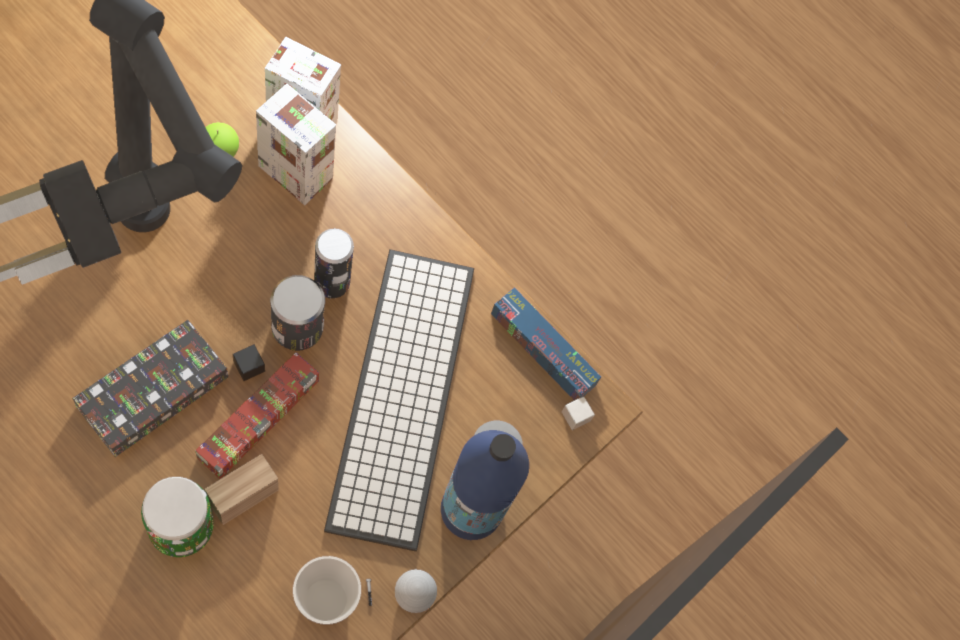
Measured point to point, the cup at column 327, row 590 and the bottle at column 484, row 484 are 0.3 meters apart.
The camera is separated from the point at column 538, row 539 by 2.7 meters.
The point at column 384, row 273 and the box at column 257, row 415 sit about 0.3 meters from each other.
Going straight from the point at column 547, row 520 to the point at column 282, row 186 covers 1.0 meters.
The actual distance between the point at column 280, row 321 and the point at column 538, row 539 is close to 1.0 meters.
